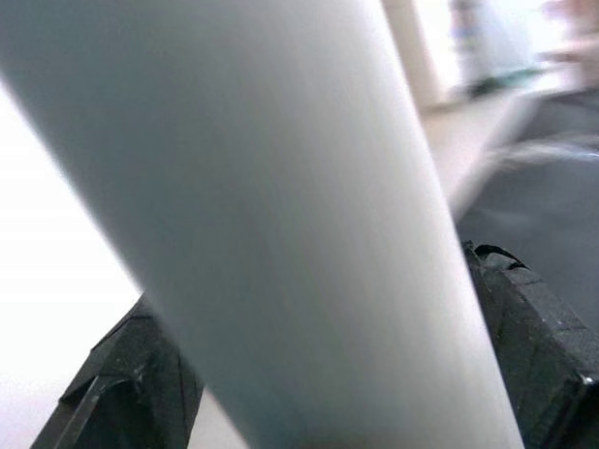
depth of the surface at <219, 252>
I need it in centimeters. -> The surface at <219, 252> is at a depth of 4.7cm.
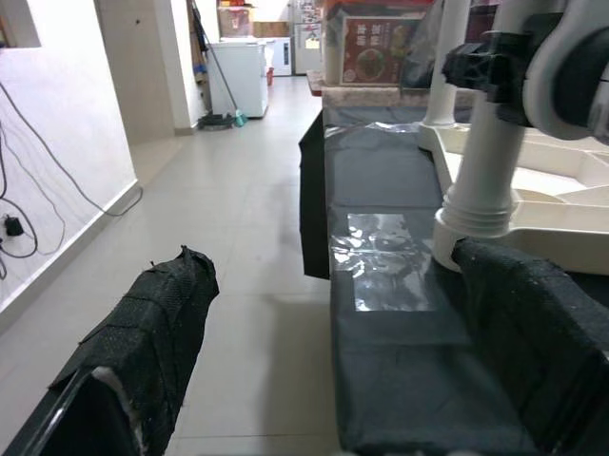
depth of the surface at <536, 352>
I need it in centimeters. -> The surface at <536, 352> is at a depth of 7.1cm.
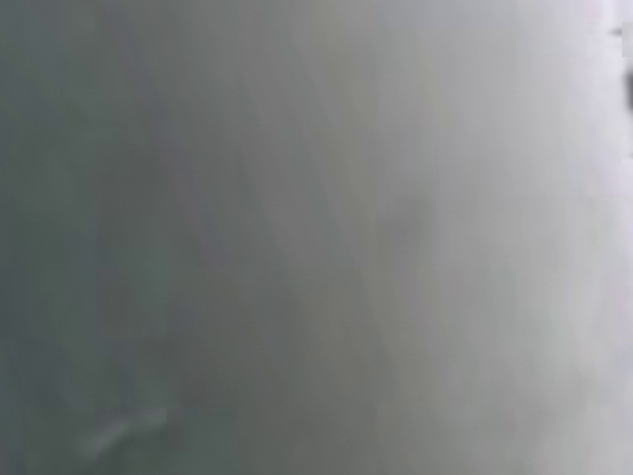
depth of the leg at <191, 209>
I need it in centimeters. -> The leg at <191, 209> is at a depth of 4.4cm.
